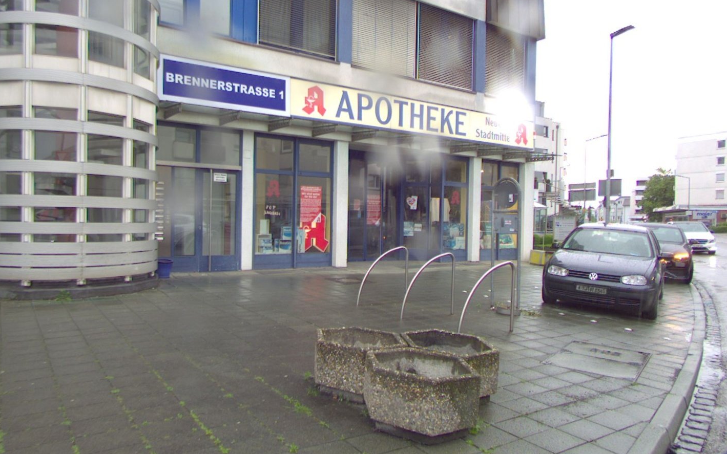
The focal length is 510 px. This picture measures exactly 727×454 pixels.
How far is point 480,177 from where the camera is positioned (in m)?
15.6

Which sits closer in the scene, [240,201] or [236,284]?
[236,284]

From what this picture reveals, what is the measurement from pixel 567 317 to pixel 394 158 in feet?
27.6

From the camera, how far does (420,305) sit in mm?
7996

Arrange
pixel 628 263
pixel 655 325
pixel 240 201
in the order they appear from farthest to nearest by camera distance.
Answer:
pixel 240 201 → pixel 628 263 → pixel 655 325

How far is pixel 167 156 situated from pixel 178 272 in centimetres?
291

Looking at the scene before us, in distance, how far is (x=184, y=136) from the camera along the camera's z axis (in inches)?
462

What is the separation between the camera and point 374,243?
61.2 ft

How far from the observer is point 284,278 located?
400 inches

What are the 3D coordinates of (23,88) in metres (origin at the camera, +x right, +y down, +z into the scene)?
(-4.83, -1.90, 6.76)

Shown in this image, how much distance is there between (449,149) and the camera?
582 inches

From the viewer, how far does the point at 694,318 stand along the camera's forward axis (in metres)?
8.77

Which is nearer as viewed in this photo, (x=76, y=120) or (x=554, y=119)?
(x=76, y=120)

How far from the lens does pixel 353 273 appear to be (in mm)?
11195

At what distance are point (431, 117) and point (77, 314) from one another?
10257 millimetres

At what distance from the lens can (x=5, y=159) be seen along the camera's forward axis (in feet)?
27.2

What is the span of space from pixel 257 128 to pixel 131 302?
525 cm

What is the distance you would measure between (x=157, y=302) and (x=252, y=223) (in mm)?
6798

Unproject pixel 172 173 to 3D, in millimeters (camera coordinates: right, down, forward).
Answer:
(-3918, -1056, 10096)

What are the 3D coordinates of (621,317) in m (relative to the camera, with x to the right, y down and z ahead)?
(3.97, 1.36, 8.41)

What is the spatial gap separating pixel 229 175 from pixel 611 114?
1495 cm

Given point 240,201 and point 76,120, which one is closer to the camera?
point 76,120

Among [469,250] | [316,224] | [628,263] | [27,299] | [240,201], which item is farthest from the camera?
[469,250]
